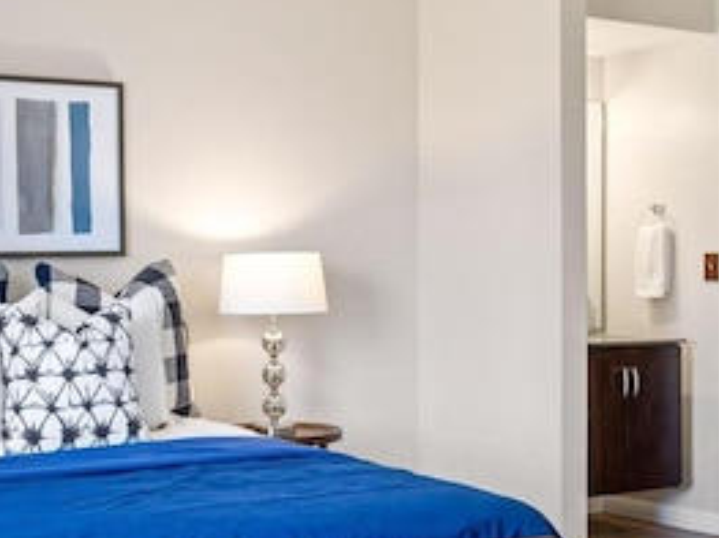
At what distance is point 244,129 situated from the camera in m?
4.62

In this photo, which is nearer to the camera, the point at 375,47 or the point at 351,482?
the point at 351,482

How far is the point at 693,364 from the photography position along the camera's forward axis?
217 inches

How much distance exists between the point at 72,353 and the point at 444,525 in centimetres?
125

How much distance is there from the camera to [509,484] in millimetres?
4706

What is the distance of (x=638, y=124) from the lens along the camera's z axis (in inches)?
226

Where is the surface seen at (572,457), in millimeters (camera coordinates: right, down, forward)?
(745, 671, 4522)

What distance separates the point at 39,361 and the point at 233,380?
133 cm

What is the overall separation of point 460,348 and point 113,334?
1791 millimetres

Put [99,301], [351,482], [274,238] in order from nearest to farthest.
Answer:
[351,482] < [99,301] < [274,238]

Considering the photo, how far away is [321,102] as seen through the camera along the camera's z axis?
483 cm

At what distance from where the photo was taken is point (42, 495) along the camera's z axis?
264 cm

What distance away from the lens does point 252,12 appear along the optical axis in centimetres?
465

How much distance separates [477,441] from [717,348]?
1226 mm

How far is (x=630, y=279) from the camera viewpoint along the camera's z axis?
5.83 m

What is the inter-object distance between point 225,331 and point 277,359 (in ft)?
0.84

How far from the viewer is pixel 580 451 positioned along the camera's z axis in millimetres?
4546

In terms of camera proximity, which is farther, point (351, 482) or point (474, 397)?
point (474, 397)

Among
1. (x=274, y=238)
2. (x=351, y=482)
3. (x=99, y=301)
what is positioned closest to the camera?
(x=351, y=482)

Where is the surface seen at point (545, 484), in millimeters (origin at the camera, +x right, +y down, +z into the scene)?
(656, 775, 4552)

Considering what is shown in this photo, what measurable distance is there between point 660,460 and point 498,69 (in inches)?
72.0

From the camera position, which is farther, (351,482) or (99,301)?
(99,301)

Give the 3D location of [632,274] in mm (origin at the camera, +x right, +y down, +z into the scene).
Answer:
(1215, 26, 5793)
